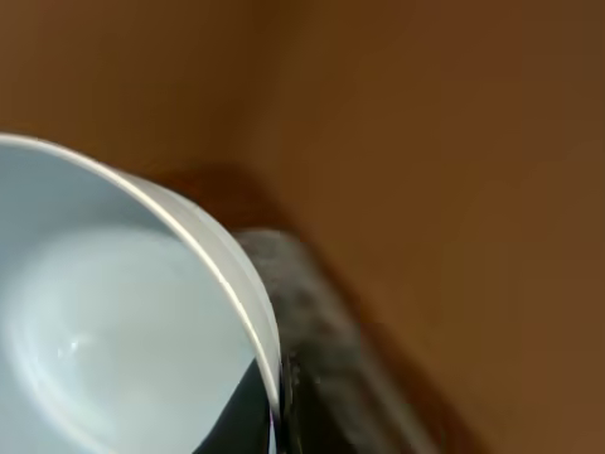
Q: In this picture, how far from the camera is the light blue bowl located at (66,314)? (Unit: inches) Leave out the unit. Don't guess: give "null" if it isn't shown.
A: 5.2
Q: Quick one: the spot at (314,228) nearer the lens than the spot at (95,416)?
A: No
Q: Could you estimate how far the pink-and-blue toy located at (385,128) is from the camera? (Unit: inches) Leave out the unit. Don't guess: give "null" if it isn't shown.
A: null
